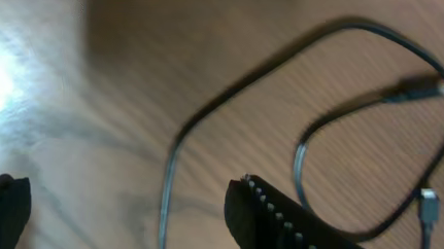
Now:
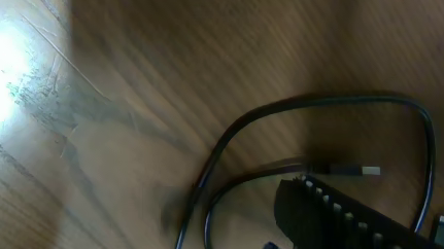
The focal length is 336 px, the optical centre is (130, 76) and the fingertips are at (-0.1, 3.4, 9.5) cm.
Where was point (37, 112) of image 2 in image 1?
out of view
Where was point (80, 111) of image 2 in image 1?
[39, 128]
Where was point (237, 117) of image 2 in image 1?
[190, 115]
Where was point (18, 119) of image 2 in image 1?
out of view
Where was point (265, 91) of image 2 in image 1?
[214, 86]
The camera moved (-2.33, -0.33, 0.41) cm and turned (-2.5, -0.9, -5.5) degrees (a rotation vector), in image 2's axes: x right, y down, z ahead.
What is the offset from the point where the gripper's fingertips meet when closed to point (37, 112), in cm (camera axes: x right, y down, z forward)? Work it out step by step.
Same point in image 1: out of view, so can't triangulate
Estimated depth ≈ 18.3 cm
Right of the camera = (x − centre x) × depth ÷ focal length = (37 − 130) × 18.3 ÷ 336 = -5.1 cm
Down from the camera = (y − centre y) × depth ÷ focal length = (112 − 76) × 18.3 ÷ 336 = 2.0 cm
From the fingertips = (right, down, depth) − fingertips = (-5.1, 2.0, 18.3) − (-0.1, 3.4, 9.5) = (-5.0, -1.4, 8.8) cm
Is that point where the fingertips would close? no
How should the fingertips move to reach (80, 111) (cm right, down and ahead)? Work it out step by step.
Same point in image 1: (39, 128)
Lens distortion: small
With the camera's turn undone = (39, 128) rotated by (2.5, 0.9, 5.5) degrees = (41, 104)
Parallax in x = 41 − 80 = -39 px
Pixels from centre = 41 − 130 = -89 px
Depth = (focal length × move right − pixels from centre × move ahead) ÷ parallax = (336 × (-2.33) − (-89) × 0.41) ÷ (-39) = (-782.88 − (-36.49)) ÷ (-39) = -746.39 ÷ (-39) = 19.1 cm
Right of the camera = (x − centre x) × depth ÷ focal length = (80 − 130) × 19.1 ÷ 336 = -2.8 cm
Down from the camera = (y − centre y) × depth ÷ focal length = (111 − 76) × 19.1 ÷ 336 = 2.0 cm
From the fingertips = (right, down, depth) − fingertips = (-2.8, 2.0, 19.1) − (-0.1, 3.4, 9.5) = (-2.7, -1.4, 9.6) cm
Is that point where the fingertips would close? no
